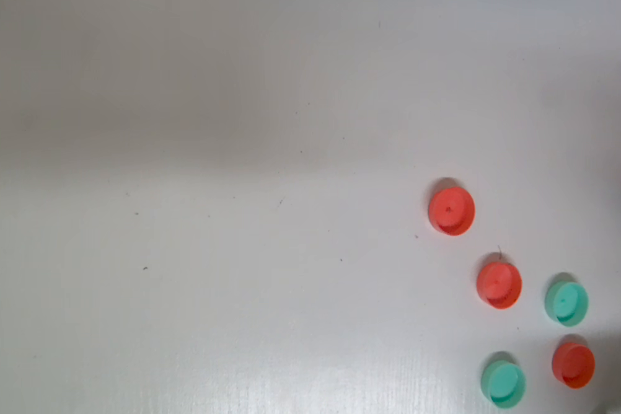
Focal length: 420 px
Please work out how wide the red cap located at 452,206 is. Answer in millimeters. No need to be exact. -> Roughly 28 millimetres.
